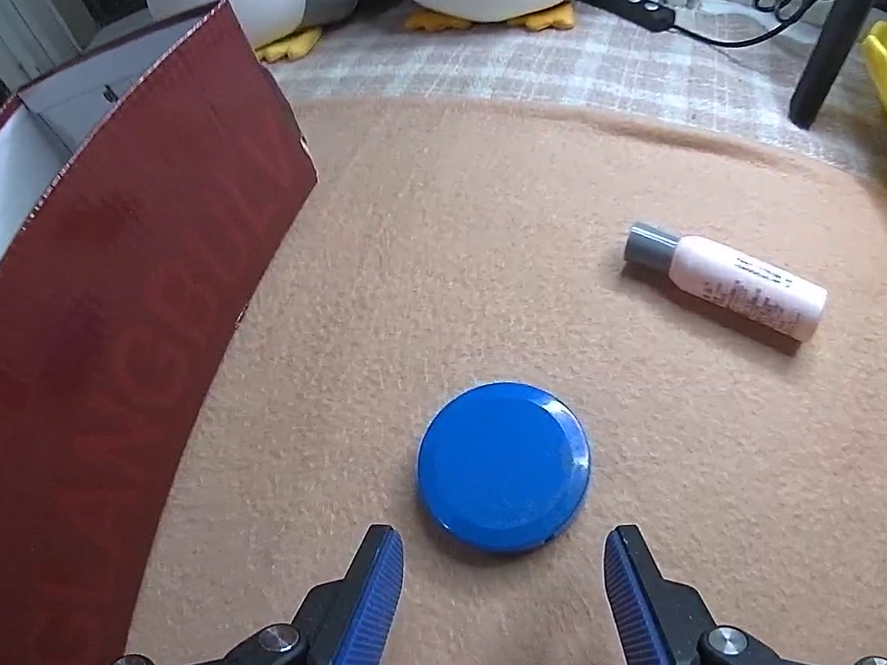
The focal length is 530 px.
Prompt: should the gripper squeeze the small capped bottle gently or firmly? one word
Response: Gently

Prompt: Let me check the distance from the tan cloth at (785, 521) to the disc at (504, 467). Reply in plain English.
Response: ~8.9cm

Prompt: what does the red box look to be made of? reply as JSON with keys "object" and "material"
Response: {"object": "red box", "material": "cardboard"}

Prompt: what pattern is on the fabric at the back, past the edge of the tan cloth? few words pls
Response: plaid check

